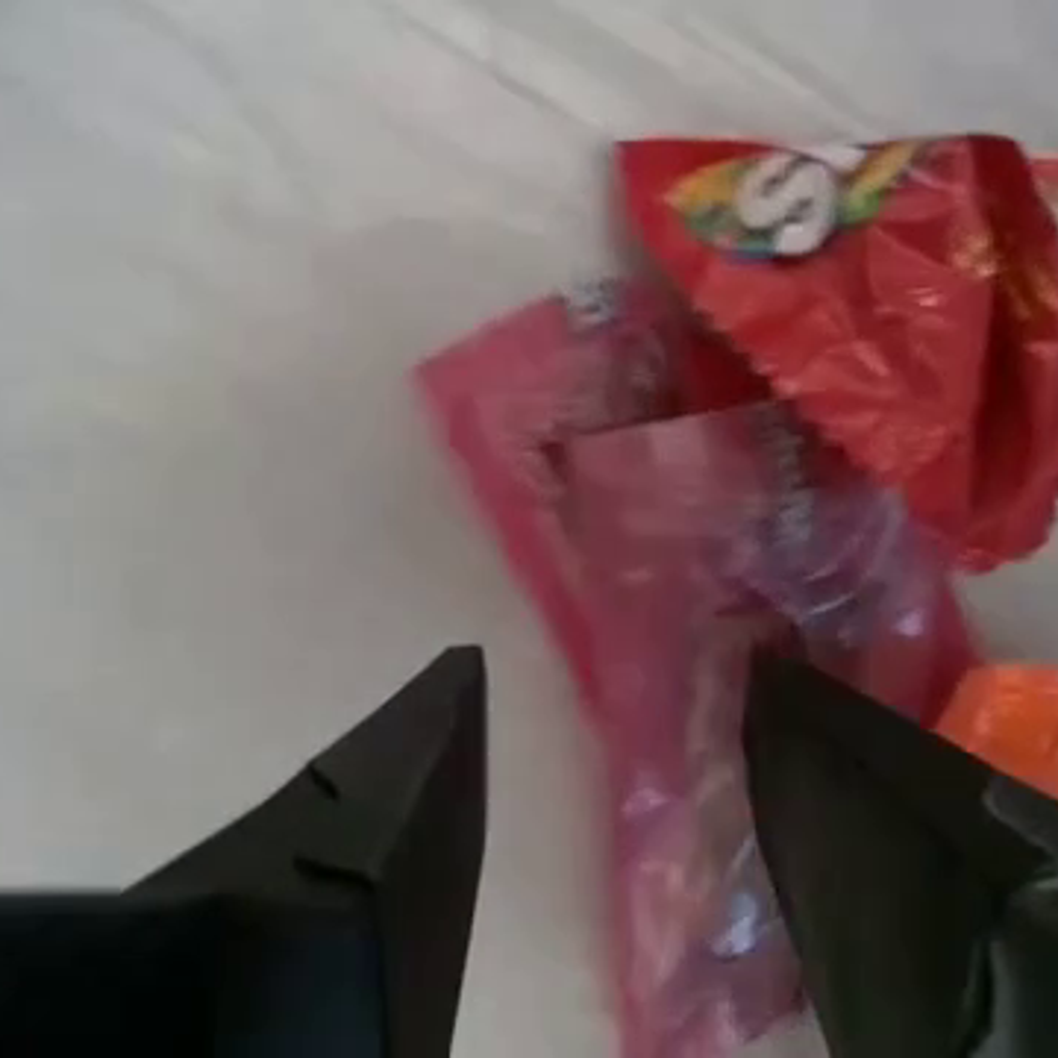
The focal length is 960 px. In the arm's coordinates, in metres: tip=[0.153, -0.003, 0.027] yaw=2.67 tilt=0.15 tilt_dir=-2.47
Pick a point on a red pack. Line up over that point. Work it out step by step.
Red pack: at (906, 265)
Spot straight below the gripper: (602, 614)
Error right in the image ≈ 0.036 m
Error up in the image ≈ 0.048 m
Image right, in the arm's axes = (cos(yaw), sin(yaw)) = (cos(2.67), sin(2.67)) = (-0.891, 0.454)
Image up, in the arm's axes = (-sin(yaw), cos(yaw)) = (-0.454, -0.891)
Move = error right × image right + error up × image up = 0.036 × (-0.891, 0.454) + 0.048 × (-0.454, -0.891) = (-0.054, -0.026) m
Goal = tip + move = (0.153, -0.003) + (-0.054, -0.026) = (0.099, -0.029) m
Length of the move = √((-0.054)² + (-0.026)²) = 0.060 m
Lined up before the move (within 0.02 m)? 0.060 ≥ 0.02, so no
